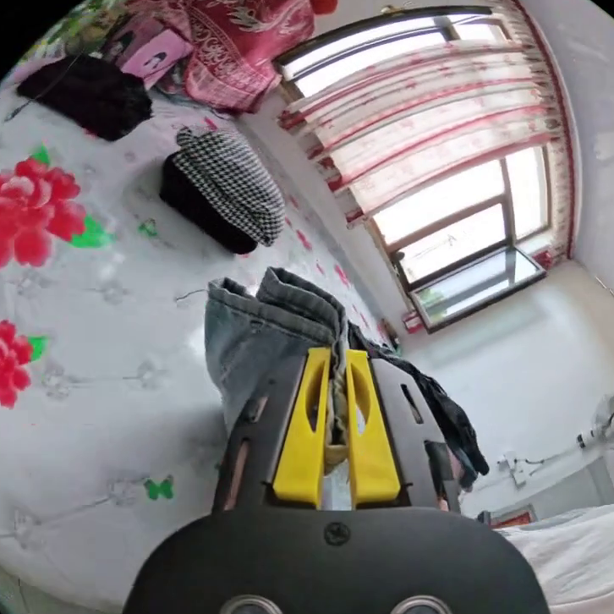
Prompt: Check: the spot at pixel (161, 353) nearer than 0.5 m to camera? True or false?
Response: True.

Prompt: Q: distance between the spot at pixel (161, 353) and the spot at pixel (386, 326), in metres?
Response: 2.51

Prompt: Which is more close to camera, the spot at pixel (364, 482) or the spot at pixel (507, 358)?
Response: spot at pixel (364, 482)

